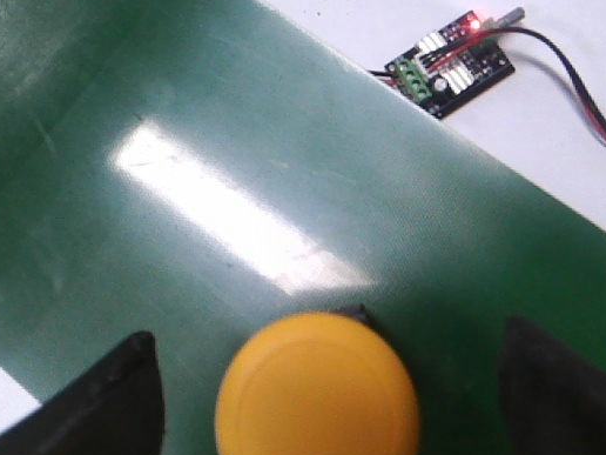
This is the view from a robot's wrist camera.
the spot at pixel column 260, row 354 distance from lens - 4.7 inches
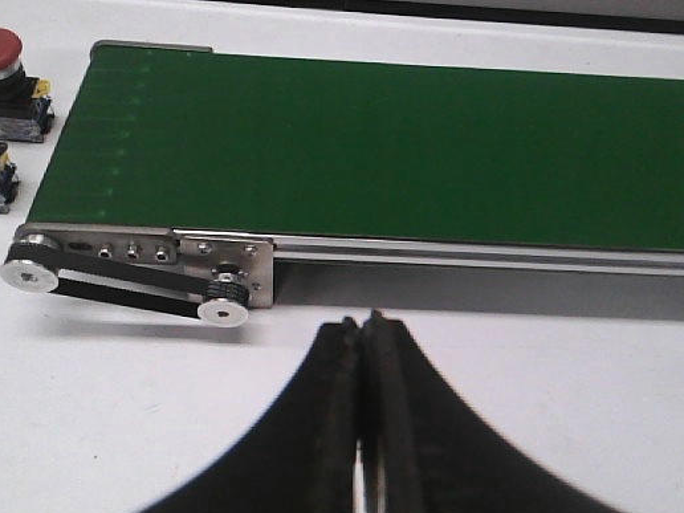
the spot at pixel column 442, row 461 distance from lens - 2.8 inches
